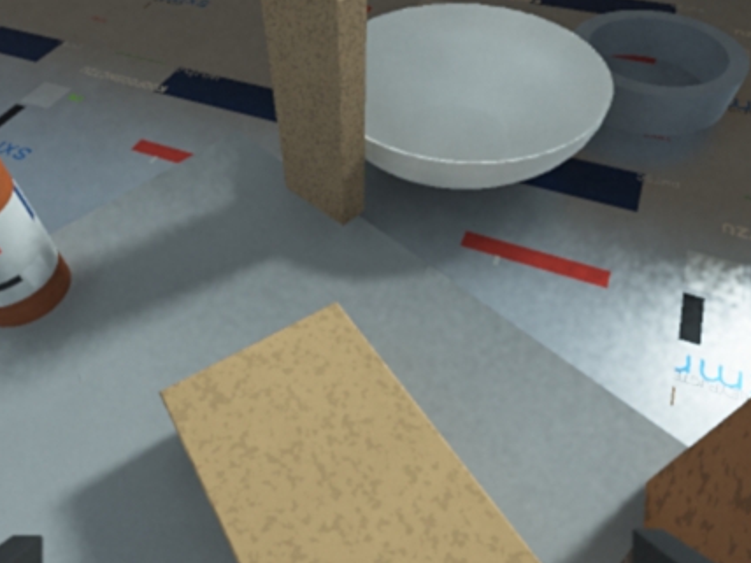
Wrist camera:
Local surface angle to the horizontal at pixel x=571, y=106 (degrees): 45 degrees
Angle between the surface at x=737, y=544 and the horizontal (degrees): 90 degrees
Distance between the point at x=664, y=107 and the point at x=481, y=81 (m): 0.100m
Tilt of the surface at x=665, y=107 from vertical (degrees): 0 degrees
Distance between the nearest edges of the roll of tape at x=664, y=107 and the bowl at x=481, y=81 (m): 0.013m
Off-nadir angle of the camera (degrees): 39 degrees
